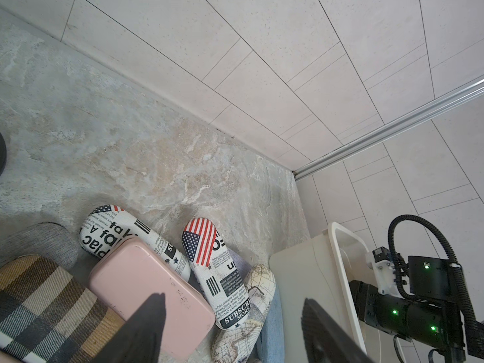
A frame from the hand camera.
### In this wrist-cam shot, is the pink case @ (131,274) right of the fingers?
no

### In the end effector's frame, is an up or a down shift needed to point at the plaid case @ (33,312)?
down

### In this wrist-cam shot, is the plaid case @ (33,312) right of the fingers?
no

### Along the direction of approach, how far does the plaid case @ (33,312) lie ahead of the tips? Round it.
around 5 centimeters

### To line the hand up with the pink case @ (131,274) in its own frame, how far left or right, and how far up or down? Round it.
left: 12 centimeters, then down: 12 centimeters

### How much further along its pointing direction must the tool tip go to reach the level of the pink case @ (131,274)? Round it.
around 11 centimeters

